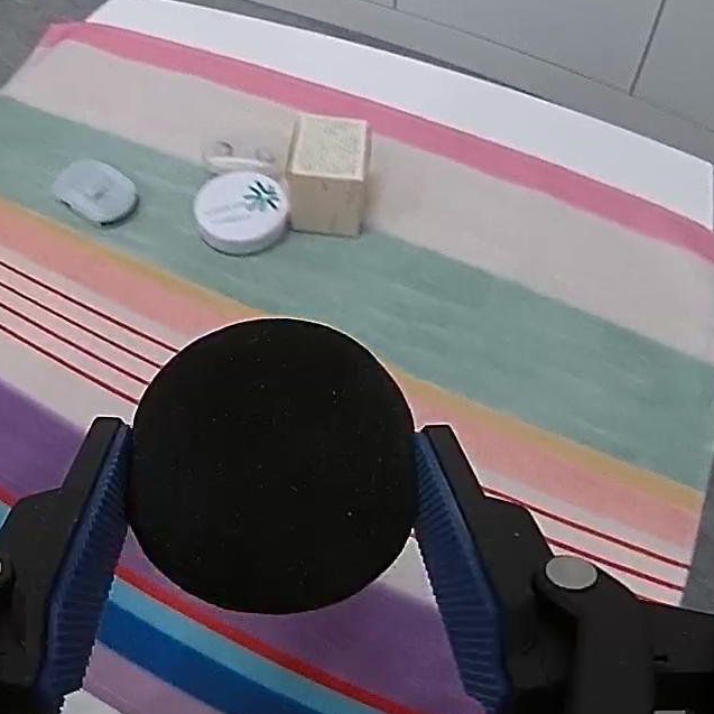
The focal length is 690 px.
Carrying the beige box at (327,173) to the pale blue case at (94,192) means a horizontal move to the left in the frame.
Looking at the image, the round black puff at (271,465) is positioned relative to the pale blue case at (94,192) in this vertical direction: down.
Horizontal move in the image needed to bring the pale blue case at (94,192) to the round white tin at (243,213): right.
